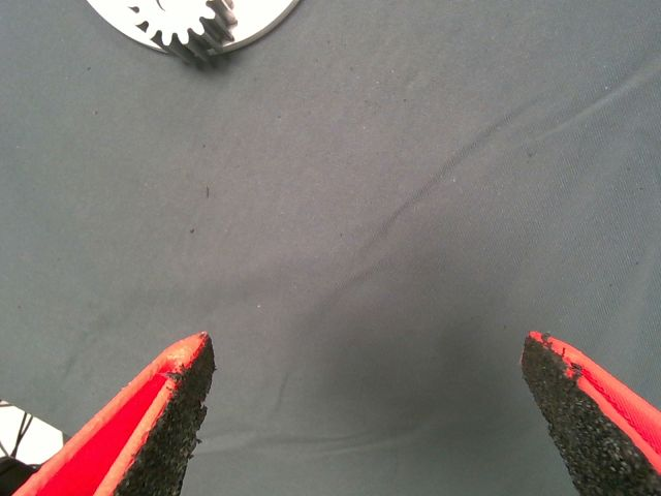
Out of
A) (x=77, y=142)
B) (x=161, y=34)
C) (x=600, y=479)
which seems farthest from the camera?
(x=77, y=142)

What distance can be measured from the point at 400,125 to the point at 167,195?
13.0 cm

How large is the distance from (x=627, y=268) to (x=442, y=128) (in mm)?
122

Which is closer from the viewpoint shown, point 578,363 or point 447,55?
point 578,363

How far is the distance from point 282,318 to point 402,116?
12.5 cm

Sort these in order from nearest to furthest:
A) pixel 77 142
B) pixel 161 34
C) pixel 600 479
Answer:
pixel 600 479, pixel 161 34, pixel 77 142

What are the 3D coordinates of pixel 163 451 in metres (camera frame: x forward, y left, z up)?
(0.069, 0.029, -0.034)

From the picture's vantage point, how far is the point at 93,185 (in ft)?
0.71

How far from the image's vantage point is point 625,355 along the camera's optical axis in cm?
21.2

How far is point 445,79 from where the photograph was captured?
0.20 metres

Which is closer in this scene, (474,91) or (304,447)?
(474,91)

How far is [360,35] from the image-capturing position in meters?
0.20

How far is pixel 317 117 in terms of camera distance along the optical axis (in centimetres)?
20.7

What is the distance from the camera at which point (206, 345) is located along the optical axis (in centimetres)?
8.7

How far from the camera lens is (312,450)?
0.23 m

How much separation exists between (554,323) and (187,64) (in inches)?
9.37

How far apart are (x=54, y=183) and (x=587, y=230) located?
11.40 inches

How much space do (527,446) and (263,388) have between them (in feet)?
0.50

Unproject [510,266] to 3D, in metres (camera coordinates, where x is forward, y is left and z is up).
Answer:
(0.210, -0.094, -0.006)

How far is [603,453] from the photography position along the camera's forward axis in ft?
0.22

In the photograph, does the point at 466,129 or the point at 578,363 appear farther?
the point at 466,129

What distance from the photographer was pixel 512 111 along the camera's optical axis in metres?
0.20

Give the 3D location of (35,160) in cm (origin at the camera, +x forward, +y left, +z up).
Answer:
(21.8, 16.5, 5.3)
